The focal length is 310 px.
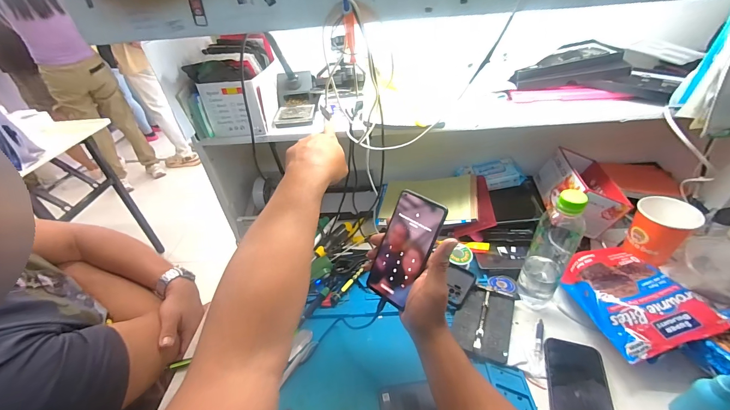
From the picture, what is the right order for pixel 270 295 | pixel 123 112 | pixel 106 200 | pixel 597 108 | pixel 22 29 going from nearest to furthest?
pixel 270 295 < pixel 597 108 < pixel 106 200 < pixel 22 29 < pixel 123 112

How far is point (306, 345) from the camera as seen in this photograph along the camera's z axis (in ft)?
1.72

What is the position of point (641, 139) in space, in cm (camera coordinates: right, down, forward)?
(65.5, -15.5, 73.7)

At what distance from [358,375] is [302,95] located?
528mm

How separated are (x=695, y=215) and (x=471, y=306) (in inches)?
15.74

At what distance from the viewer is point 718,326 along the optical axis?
42.5 cm

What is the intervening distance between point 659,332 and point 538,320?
0.496 feet

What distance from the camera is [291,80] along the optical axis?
595mm

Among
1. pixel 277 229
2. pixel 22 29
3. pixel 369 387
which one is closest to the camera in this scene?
pixel 277 229

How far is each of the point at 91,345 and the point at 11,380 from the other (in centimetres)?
8.9

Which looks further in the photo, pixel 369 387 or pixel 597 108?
pixel 597 108

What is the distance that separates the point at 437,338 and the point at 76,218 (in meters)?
1.67

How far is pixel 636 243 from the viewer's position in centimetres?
56.8

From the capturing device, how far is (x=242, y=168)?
26.57 inches

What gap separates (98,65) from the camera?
6.692ft

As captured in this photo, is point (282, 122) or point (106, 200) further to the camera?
point (106, 200)

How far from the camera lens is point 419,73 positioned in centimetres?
59.3

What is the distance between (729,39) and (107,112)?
2.90 meters

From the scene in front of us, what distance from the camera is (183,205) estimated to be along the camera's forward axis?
2037 mm

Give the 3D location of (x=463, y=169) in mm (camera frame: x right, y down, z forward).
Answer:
(244, -87, 773)

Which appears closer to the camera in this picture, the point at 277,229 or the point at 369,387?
the point at 277,229

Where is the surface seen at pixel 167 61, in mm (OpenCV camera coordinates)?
(-302, -220, 477)

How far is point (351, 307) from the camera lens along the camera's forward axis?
571 millimetres
